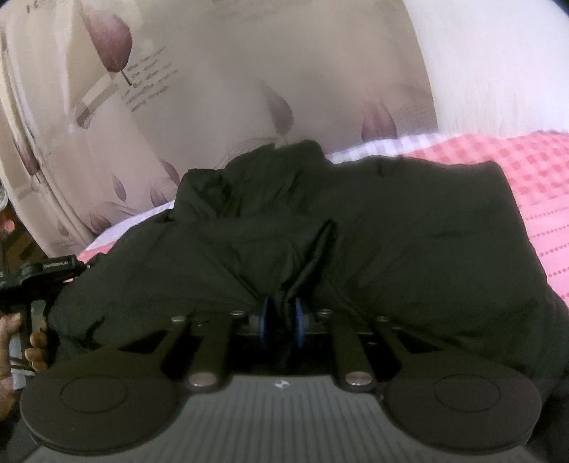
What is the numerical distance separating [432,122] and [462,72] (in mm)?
99

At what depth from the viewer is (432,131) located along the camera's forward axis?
327mm

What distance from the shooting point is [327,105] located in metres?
0.339

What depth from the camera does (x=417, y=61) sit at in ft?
0.894

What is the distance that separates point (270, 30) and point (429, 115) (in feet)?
0.837

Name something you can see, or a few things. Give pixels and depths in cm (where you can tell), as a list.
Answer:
- big black jacket (408, 256)
- leaf-print curtain (213, 106): 39.4 cm

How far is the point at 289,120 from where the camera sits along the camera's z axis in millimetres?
368

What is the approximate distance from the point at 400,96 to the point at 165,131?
40.2 centimetres

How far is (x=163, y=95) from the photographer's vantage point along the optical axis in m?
0.378

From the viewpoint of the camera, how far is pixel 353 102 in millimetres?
329

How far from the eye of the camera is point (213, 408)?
44mm

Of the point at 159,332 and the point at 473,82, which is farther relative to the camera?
the point at 473,82

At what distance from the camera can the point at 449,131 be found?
1.040 ft

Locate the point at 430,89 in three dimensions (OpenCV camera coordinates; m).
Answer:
(0.215, -0.211, 0.293)

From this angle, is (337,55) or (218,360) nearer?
(218,360)

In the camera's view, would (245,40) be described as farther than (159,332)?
Yes

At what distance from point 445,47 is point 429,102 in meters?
0.095

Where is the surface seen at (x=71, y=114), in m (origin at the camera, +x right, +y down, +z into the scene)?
(-0.553, -0.318, 0.472)
